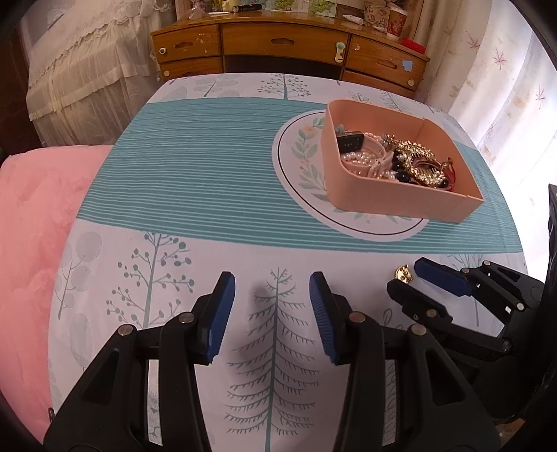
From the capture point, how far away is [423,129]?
0.730 ft

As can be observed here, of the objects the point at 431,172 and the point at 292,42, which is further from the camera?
the point at 292,42

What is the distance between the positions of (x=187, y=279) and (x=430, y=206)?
228mm

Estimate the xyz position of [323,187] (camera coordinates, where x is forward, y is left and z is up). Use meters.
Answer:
(0.201, -0.049, 0.029)

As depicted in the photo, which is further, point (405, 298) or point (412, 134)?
point (412, 134)

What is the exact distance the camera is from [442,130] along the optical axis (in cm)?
20.0

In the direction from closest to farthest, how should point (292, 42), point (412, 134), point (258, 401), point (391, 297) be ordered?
point (258, 401) < point (391, 297) < point (412, 134) < point (292, 42)

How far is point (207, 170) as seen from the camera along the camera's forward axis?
0.21 m

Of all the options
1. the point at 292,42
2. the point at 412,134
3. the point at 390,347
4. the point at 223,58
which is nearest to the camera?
the point at 390,347

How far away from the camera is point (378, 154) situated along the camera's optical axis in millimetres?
211

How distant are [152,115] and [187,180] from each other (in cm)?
17.4

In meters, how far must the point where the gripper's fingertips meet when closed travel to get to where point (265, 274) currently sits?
0.03

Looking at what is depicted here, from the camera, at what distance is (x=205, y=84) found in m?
0.32

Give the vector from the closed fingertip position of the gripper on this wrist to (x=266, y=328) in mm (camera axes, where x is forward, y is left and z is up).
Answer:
(6, 4, -43)

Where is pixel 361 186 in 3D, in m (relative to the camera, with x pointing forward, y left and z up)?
(0.156, -0.070, 0.025)

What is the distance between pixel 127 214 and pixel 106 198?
4.8cm

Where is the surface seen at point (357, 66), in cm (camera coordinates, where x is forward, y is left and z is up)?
(64.4, -33.4, 60.3)

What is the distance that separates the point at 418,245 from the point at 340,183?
4.01 inches

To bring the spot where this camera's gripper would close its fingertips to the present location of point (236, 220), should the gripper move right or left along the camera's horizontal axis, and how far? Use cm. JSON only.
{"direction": "left", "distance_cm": 3.0}

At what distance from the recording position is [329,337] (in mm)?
69

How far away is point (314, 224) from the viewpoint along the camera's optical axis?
18.0cm

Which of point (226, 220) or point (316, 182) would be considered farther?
point (316, 182)

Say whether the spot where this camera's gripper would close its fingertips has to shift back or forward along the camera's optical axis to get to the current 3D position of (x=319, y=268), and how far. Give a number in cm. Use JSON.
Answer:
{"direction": "forward", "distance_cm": 3.0}

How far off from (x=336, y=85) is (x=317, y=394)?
1.435 ft

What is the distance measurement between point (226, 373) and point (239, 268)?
0.08 meters

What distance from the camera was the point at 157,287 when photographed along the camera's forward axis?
0.481 feet

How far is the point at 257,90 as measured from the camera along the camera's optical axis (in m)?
0.30
